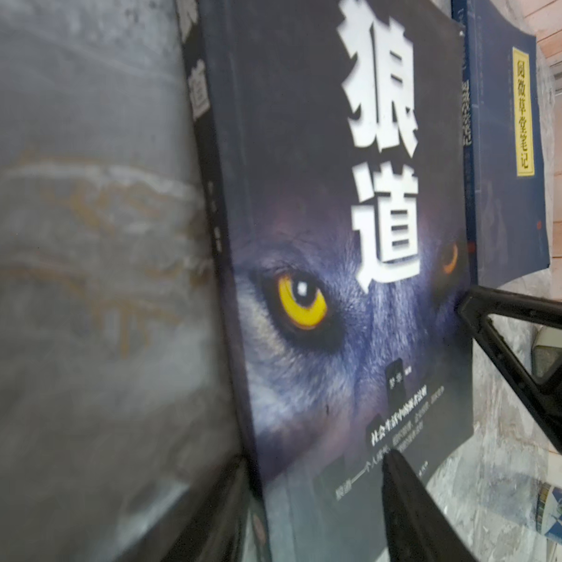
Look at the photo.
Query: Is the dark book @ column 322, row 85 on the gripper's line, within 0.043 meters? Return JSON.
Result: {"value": false}
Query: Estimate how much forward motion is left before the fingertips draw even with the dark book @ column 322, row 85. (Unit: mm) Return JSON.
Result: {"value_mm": 51}
